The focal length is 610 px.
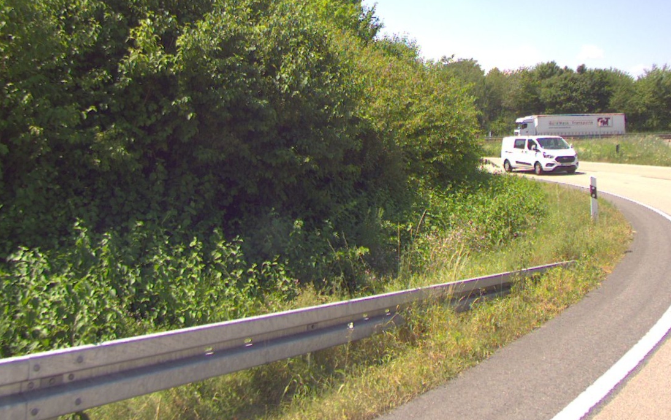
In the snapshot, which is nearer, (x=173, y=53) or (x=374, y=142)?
(x=173, y=53)

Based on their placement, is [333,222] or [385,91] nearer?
[333,222]

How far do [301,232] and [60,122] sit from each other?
3149mm

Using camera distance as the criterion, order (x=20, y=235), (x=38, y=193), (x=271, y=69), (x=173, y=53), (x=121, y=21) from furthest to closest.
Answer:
(x=271, y=69) → (x=121, y=21) → (x=173, y=53) → (x=38, y=193) → (x=20, y=235)

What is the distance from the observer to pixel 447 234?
10513mm

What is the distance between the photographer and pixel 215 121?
778 centimetres

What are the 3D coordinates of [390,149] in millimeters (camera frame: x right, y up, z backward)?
(1039, 1140, -11898)

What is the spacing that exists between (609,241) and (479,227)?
202cm

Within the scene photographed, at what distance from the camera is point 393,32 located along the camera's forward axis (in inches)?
927

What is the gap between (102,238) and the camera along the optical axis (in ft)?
20.3

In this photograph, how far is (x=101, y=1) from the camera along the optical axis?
6.80 meters

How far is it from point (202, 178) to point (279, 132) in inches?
52.5

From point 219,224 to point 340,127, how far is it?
2.39 metres

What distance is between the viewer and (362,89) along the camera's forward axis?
11659 mm

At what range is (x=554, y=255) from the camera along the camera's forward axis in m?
9.32

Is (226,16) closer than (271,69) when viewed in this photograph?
Yes

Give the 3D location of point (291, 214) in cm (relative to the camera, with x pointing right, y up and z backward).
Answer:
(-65, -7, -886)

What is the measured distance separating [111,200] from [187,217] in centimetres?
128

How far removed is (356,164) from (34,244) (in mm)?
6168

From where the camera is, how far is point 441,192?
13.4m

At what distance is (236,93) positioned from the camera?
7.50m

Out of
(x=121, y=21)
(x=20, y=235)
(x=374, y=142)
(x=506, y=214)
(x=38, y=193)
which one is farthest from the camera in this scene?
(x=506, y=214)

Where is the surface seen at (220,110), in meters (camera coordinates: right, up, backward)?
(-1.48, 1.23, -7.64)
